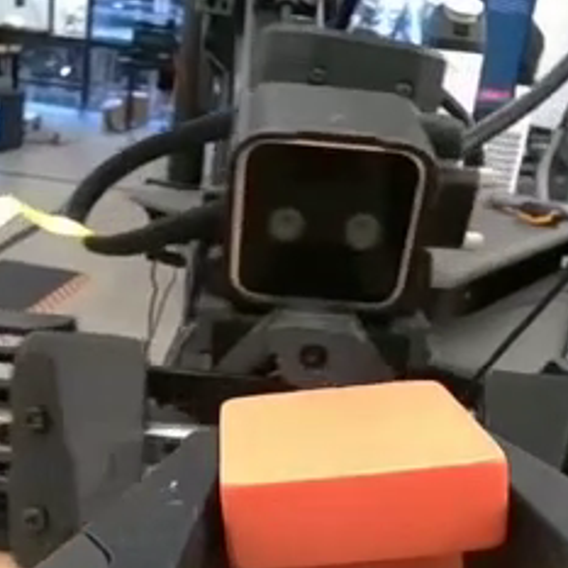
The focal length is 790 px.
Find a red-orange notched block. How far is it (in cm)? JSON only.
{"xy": [364, 469], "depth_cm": 8.2}
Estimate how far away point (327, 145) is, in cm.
17.6
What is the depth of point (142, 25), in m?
5.351
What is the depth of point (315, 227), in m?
0.189
